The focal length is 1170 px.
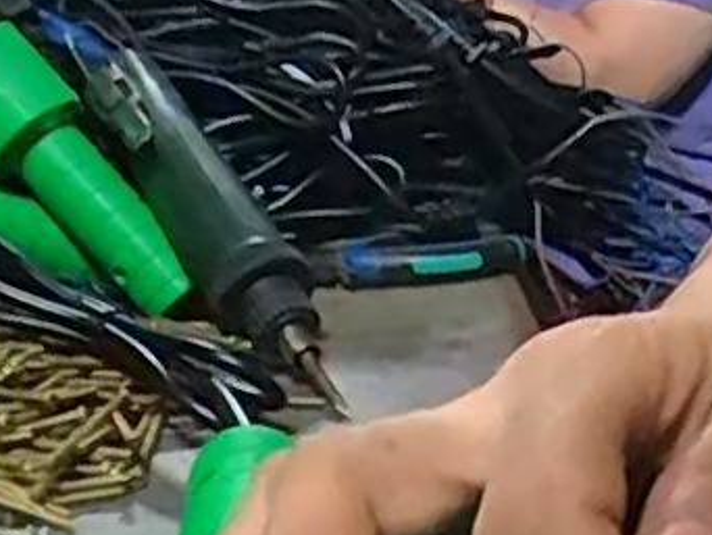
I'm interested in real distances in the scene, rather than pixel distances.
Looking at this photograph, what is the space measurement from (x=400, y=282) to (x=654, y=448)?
0.373m

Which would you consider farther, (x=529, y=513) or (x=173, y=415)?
(x=173, y=415)

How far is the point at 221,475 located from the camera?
287mm

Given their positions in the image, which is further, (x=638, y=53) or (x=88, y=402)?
(x=638, y=53)

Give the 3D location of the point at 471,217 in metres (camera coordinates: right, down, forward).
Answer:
(0.059, -0.026, 0.601)

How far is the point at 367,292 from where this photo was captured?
565 millimetres

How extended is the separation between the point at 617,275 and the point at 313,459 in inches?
20.76

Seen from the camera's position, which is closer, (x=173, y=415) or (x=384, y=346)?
(x=173, y=415)

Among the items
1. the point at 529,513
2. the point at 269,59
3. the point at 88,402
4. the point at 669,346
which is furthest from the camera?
the point at 269,59

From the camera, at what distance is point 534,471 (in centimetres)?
17.2

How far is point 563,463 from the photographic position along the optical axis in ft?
0.562

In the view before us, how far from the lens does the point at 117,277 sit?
1.722 ft

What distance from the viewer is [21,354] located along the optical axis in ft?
1.402

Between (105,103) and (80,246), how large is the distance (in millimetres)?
68

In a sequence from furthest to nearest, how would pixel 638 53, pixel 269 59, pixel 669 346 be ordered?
pixel 638 53 > pixel 269 59 > pixel 669 346

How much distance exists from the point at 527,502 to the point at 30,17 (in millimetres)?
544

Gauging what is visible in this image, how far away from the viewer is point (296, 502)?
181mm

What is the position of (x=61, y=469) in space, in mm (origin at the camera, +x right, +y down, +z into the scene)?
(-93, 64, 375)

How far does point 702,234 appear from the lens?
2.310 feet

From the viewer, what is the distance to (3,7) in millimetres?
642

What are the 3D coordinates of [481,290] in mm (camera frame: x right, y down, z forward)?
(60, 11, 560)

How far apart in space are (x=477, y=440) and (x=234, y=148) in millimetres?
439

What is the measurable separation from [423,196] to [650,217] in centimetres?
14.6
